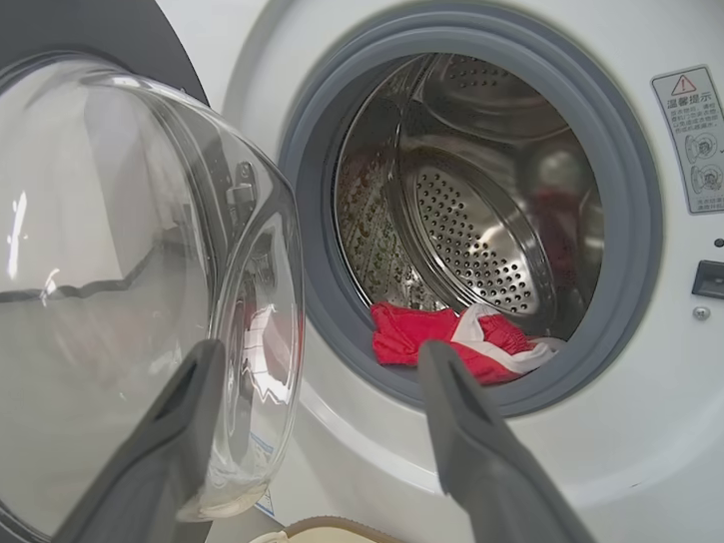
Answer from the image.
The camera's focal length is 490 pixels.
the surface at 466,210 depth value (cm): 77.5
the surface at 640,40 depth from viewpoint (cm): 29.1
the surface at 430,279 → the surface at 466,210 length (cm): 12.6
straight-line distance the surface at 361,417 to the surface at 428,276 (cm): 36.4
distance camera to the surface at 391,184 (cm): 81.3
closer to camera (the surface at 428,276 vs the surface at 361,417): surface at 361,417
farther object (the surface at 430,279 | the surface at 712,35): surface at 430,279
